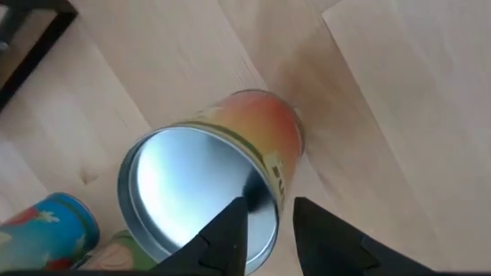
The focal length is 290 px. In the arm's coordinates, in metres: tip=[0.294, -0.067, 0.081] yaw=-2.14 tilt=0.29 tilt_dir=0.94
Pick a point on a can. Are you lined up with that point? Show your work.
Can: pixel (219, 157)
Where the gripper would land: (274, 208)
Offset right in the picture ≈ -0.023 m
Offset up in the picture ≈ 0.019 m
Picture right, in the arm's axes = (cos(yaw), sin(yaw)) = (cos(-2.14), sin(-2.14)) = (-0.539, -0.842)
Picture up, in the arm's axes = (-sin(yaw), cos(yaw)) = (0.842, -0.539)
Move = offset right · picture right + offset up · picture up = -0.023 · (-0.539, -0.842) + 0.019 · (0.842, -0.539) = (0.028, 0.009) m
Goal = tip + move = (0.294, -0.067) + (0.028, 0.009) = (0.322, -0.058) m
Length of the move = √(0.028² + 0.009²) = 0.029 m
Lined up (within 0.02 m)? 0.029 ≥ 0.02, so no
